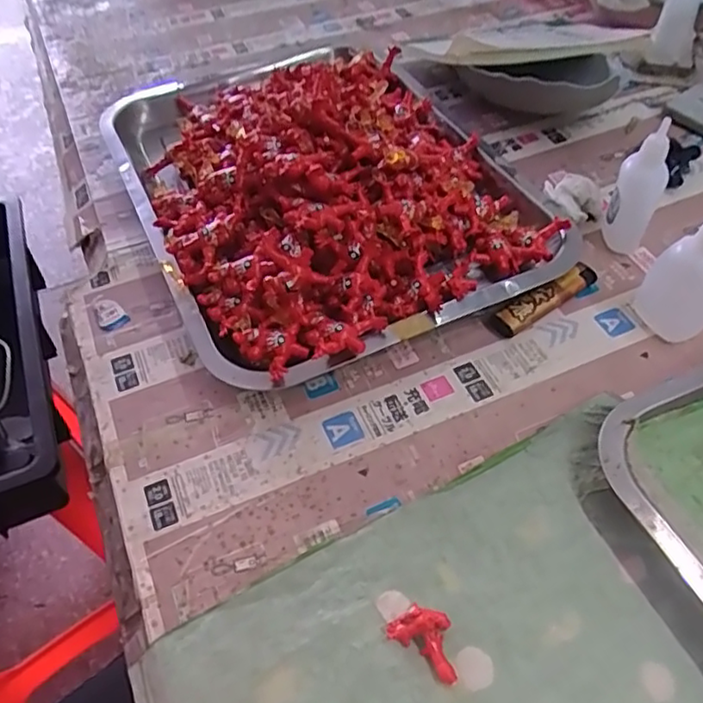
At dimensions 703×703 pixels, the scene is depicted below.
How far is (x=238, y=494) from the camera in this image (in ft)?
1.10

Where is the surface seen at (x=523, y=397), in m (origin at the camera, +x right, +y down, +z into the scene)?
(0.101, 0.027, 0.369)

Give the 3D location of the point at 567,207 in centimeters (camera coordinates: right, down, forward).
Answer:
(15.0, -10.0, 43.7)

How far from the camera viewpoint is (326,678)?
279mm

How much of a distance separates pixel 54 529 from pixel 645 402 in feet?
3.46

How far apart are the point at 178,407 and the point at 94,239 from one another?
0.19 m

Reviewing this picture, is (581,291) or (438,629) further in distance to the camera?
(581,291)

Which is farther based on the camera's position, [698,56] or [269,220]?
[698,56]

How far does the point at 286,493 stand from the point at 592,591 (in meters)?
0.16

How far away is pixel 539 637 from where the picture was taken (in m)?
0.29

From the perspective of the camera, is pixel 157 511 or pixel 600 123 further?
pixel 600 123

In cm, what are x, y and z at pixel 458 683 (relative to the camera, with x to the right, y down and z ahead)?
(4.7, 14.6, 27.6)

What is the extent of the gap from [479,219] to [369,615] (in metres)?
0.27

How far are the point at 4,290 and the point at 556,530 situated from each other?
25.62 inches

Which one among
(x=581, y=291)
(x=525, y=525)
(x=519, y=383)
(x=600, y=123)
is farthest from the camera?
(x=600, y=123)

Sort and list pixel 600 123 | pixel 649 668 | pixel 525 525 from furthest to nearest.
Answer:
pixel 600 123 → pixel 525 525 → pixel 649 668

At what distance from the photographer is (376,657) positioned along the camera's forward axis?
0.28 metres

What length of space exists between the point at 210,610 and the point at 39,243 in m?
1.58

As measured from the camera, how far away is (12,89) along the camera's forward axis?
2.23 metres

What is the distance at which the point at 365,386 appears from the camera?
37.8 cm

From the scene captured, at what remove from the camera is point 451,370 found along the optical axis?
15.08 inches

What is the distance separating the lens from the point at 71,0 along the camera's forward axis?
75.1 centimetres

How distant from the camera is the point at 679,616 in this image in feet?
0.96
